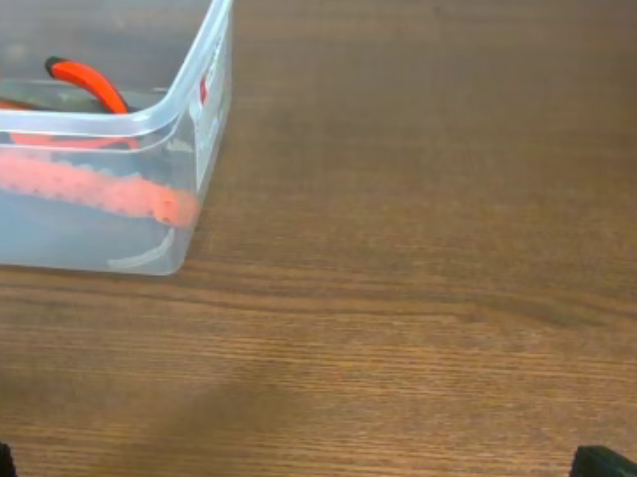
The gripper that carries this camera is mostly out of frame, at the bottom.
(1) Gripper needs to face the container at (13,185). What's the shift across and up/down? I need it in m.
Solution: Left: 0.115 metres, then up: 0.004 metres
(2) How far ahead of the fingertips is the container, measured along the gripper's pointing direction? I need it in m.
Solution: 0.153 metres
